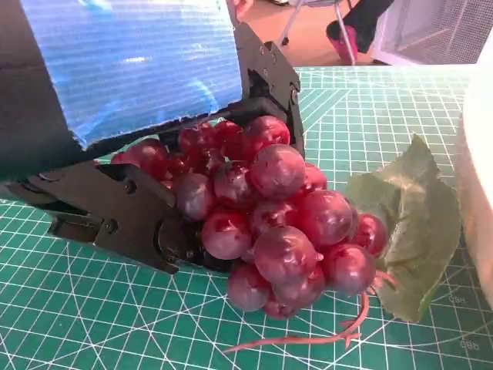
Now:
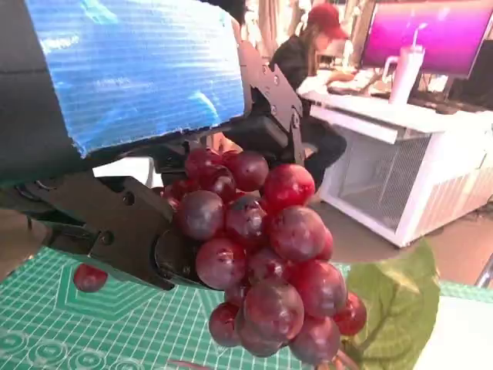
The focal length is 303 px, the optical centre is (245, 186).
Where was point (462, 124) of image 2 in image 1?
out of view
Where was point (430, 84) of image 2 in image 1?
out of view
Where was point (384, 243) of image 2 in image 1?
hidden
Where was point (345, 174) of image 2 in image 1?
[403, 21]
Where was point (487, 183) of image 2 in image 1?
out of view
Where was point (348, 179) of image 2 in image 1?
[407, 27]
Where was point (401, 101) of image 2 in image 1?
out of view
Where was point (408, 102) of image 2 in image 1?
out of view
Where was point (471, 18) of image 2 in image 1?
out of view
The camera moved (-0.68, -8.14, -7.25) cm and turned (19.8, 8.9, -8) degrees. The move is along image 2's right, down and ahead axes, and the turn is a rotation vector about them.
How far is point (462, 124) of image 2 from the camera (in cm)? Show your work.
Same point in image 1: out of view, so can't triangulate
Depth by eye ≈ 134.5 cm
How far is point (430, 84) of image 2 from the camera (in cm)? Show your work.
Same point in image 1: out of view, so can't triangulate
Depth by eye ≈ 176.4 cm
